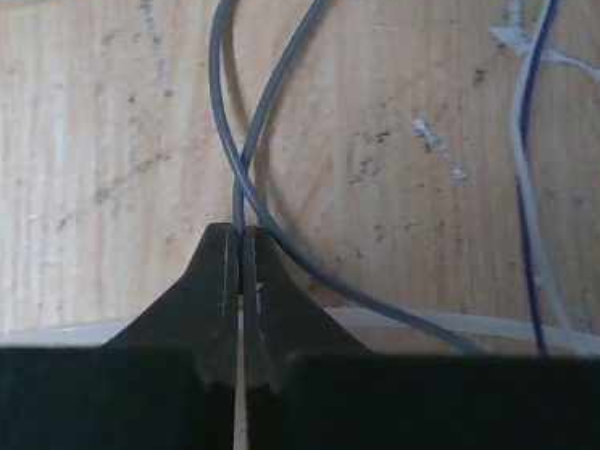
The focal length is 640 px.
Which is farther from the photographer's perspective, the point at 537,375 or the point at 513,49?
the point at 513,49

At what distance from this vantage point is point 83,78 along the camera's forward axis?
0.499 ft

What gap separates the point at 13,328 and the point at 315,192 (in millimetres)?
81

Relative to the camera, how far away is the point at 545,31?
160 millimetres

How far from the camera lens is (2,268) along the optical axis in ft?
0.50

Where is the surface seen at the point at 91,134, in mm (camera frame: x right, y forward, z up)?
(-52, 153, 22)

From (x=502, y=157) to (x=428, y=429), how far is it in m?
0.14

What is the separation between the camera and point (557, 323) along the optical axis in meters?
0.16

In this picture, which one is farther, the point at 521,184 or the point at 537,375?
the point at 521,184

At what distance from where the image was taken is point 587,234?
0.16 metres

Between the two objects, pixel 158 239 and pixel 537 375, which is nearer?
pixel 537 375

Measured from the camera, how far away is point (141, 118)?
0.15 m

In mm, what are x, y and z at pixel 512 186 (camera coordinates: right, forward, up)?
(53, 161, 10)

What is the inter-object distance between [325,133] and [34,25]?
3.06 inches

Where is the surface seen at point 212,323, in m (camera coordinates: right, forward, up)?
(-0.012, 0.088, -0.013)

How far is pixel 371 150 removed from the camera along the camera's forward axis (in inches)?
6.23

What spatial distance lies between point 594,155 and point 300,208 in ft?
0.25

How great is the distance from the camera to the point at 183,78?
154 mm

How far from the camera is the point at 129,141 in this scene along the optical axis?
0.504 feet

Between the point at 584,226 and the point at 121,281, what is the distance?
0.12 m

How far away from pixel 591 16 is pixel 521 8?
0.059ft
